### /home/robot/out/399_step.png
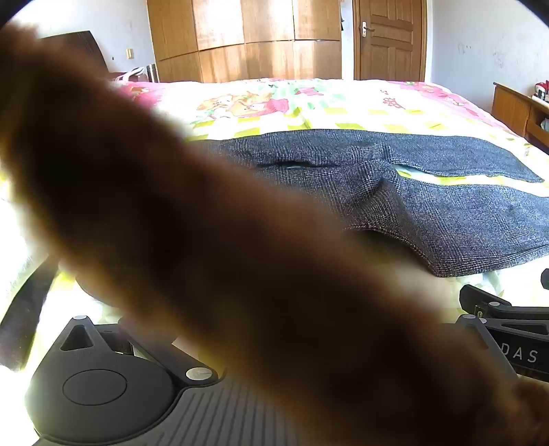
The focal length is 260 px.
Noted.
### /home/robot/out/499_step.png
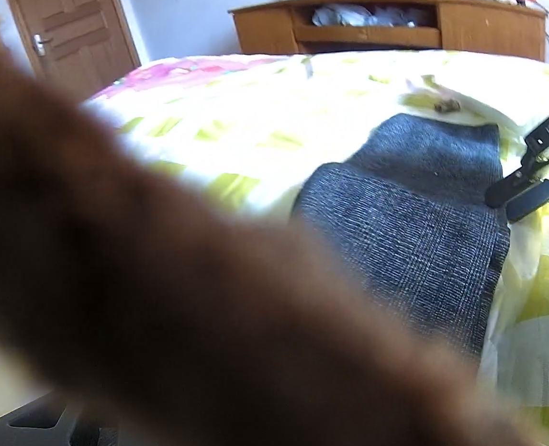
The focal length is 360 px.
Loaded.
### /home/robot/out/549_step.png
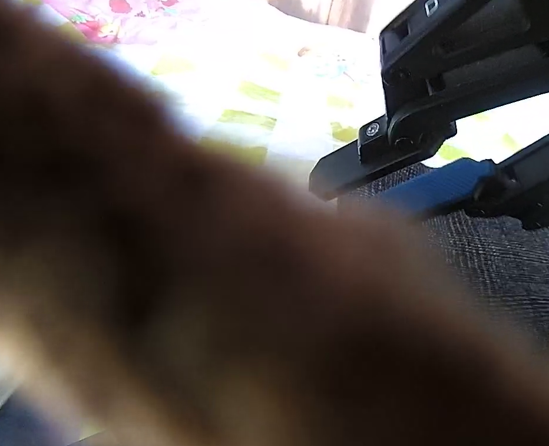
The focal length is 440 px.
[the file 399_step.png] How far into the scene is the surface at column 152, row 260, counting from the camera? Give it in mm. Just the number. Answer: 86
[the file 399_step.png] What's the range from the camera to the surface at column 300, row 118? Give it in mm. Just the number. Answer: 523
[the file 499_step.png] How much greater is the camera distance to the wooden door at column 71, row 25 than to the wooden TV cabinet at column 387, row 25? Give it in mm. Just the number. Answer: 1048
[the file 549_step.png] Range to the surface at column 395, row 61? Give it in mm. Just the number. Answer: 108
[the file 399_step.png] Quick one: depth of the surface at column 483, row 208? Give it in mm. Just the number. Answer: 266
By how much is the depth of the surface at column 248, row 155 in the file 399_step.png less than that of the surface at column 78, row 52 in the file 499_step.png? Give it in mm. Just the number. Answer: 2028
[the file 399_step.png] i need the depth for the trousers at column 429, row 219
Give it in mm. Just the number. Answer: 262
